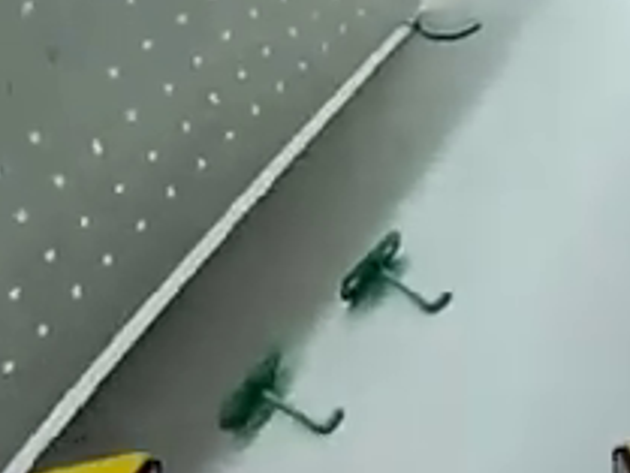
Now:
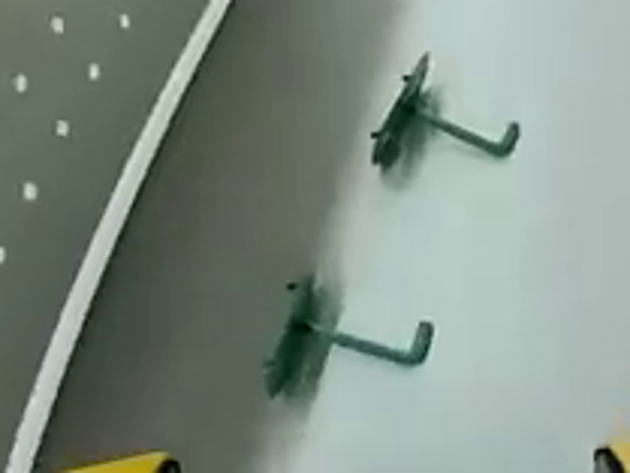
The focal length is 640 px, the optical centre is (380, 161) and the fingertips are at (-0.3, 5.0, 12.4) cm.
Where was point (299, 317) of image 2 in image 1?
[262, 383]
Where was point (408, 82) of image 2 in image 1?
[378, 248]
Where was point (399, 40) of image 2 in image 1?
[392, 221]
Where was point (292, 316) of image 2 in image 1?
[253, 379]
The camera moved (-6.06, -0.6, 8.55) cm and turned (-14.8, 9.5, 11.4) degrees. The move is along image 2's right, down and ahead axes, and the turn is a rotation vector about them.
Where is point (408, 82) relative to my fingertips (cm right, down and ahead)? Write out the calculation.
Same point in image 1: (378, 248)
Lens distortion: small
With the camera's turn undone = (378, 248) rotated by (14.8, -9.5, -11.4) degrees = (272, 92)
Shift in x = 272 - 408 = -136 px
Pixels from centre = 272 - 380 = -108 px
Depth = (focal length * move right - pixels from centre * move ahead) / shift = (640 * (-6.06) - (-108) * 8.55) / (-136) = (-3878.4 - (-923.4)) / (-136) = -2955 / (-136) = 21.7 cm
Right of the camera = (x - centre x) * depth / focal length = (408 - 380) * 21.7 / 640 = 0.9 cm
Down from the camera = (y - centre y) * depth / focal length = (82 - 161) * 21.7 / 640 = -2.7 cm
Offset = (right, down, depth) - fingertips = (0.9, -2.7, 21.7) - (-0.3, 5.0, 12.4) = (1.2, -7.7, 9.3) cm
If I closed now, would that point be between the fingertips? no
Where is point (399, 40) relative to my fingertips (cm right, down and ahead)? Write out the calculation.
Same point in image 1: (392, 221)
Lens distortion: small
With the camera's turn undone = (392, 221) rotated by (14.8, -9.5, -11.4) degrees = (280, 62)
Shift in x = 280 - 399 = -119 px
Pixels from centre = 280 - 380 = -100 px
Depth = (focal length * move right - pixels from centre * move ahead) / shift = (640 * (-6.06) - (-100) * 8.55) / (-119) = (-3878.4 - (-855)) / (-119) = -3023.4 / (-119) = 25.4 cm
Right of the camera = (x - centre x) * depth / focal length = (399 - 380) * 25.4 / 640 = 0.8 cm
Down from the camera = (y - centre y) * depth / focal length = (40 - 161) * 25.4 / 640 = -4.8 cm
Offset = (right, down, depth) - fingertips = (0.8, -4.8, 25.4) - (-0.3, 5.0, 12.4) = (1.1, -9.8, 13.0) cm
If I closed now, would that point be between the fingertips? no
